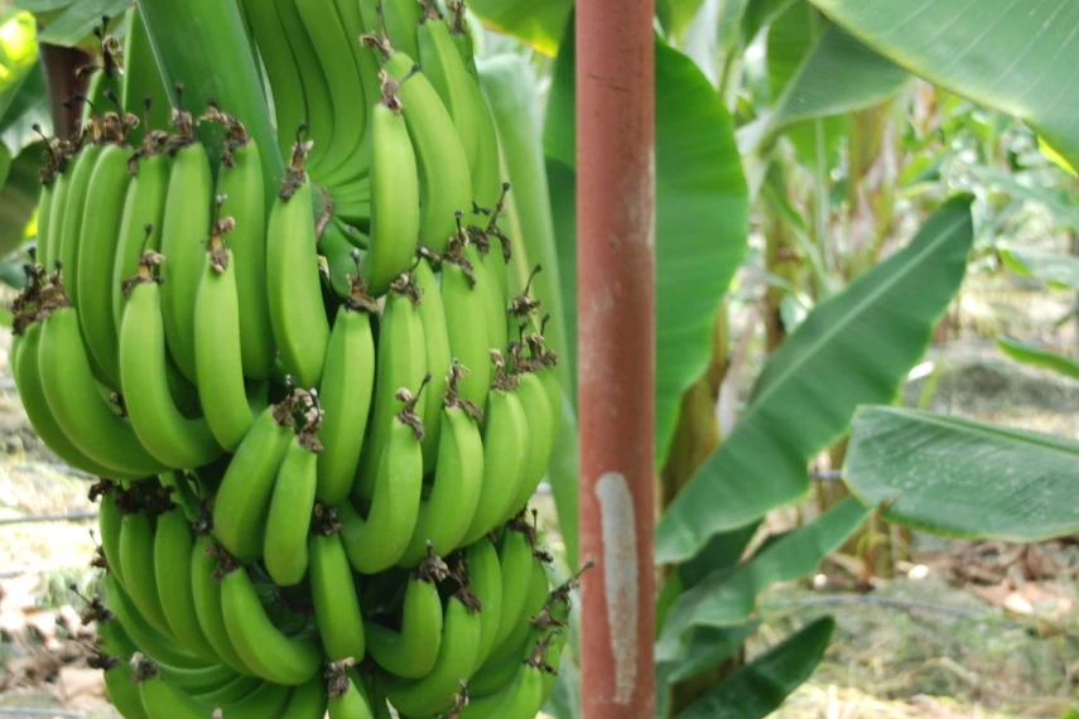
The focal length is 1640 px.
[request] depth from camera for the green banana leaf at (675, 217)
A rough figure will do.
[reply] The depth is 212 cm.
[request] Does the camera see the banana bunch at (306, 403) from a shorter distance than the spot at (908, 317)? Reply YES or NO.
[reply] YES
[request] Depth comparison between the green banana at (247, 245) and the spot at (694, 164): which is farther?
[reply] That's the spot at (694, 164).
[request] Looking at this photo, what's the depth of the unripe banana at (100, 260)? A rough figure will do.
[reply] Around 142 cm.
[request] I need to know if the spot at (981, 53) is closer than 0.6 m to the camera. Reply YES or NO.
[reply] NO
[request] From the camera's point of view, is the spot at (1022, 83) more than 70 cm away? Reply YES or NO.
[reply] YES
